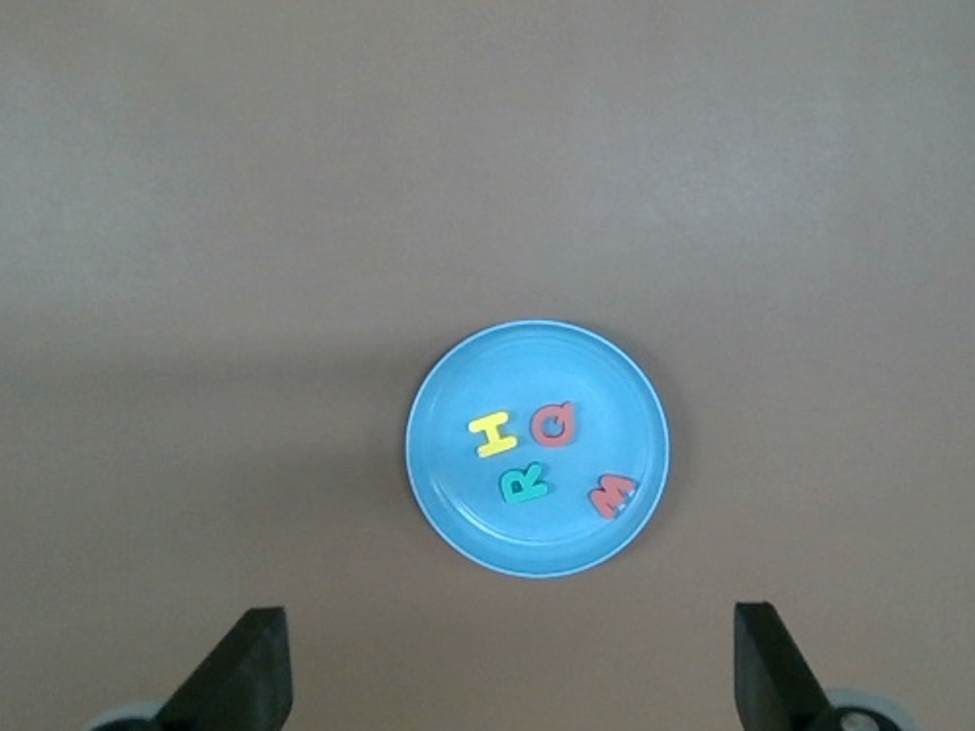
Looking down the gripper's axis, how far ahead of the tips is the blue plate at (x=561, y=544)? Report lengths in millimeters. That'd be 411 mm.
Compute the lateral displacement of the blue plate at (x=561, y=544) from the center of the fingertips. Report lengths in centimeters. It comes to 1.3 cm right.
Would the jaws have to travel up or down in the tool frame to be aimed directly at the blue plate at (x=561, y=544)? It's down.
